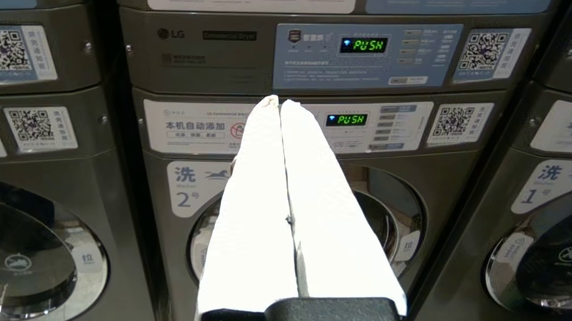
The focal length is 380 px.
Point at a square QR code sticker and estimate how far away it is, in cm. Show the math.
Location: (42, 129)
Edges: (11, 130), (72, 127)
Apparent size = √((72 - 11)² + (130 - 127)²) = 61 px
Actual size ≈ 9.7 cm
Depth = focal length × actual size / apparent size = 380 × 9.7 / 61 = 60.4 cm
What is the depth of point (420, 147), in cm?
69.5
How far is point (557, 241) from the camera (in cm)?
85.8
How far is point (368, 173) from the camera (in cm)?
72.9
